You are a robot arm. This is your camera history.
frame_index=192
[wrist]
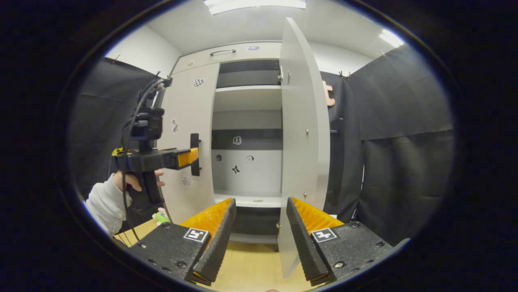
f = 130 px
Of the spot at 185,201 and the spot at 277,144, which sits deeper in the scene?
the spot at 277,144
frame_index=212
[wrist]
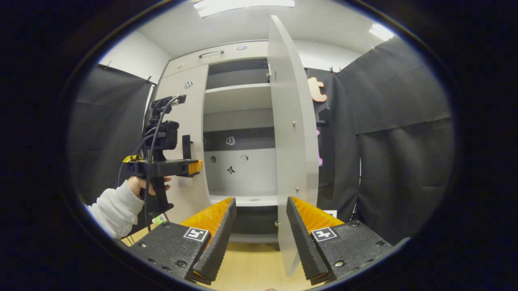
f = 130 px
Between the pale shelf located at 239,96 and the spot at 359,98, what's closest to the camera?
the pale shelf located at 239,96
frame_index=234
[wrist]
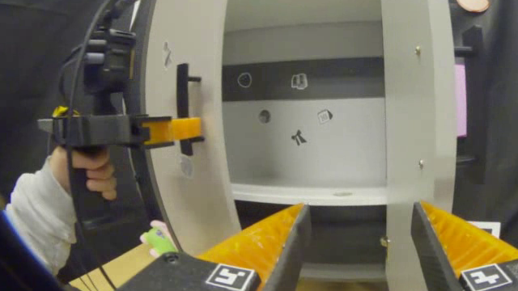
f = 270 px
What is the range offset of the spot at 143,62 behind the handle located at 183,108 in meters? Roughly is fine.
0.09 m
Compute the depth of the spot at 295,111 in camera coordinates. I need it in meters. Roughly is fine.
0.73 m
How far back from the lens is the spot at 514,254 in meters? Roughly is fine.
0.06 m
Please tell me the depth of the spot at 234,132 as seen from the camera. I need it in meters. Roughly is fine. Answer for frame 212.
0.68 m
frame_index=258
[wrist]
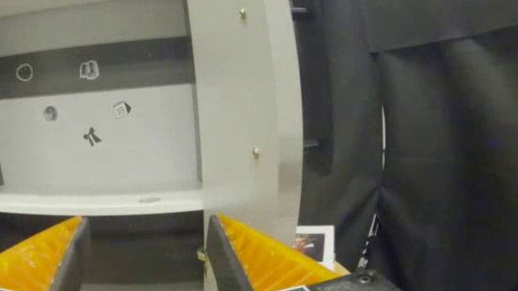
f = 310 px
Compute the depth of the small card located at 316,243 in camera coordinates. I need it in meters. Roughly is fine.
0.70 m
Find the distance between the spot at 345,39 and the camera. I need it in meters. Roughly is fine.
1.00 m
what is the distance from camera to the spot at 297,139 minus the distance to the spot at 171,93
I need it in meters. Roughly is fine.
-0.48 m
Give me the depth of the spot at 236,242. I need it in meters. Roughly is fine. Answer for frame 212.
0.47 m
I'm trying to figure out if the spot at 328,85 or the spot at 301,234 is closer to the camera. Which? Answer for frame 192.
the spot at 301,234
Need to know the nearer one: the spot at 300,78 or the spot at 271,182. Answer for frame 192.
the spot at 300,78
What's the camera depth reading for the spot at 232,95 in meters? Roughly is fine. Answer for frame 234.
0.80 m
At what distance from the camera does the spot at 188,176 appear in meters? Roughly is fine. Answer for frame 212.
0.34 m
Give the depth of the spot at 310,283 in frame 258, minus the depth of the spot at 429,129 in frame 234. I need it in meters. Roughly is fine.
-0.05 m
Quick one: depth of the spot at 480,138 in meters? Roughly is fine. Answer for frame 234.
0.14 m
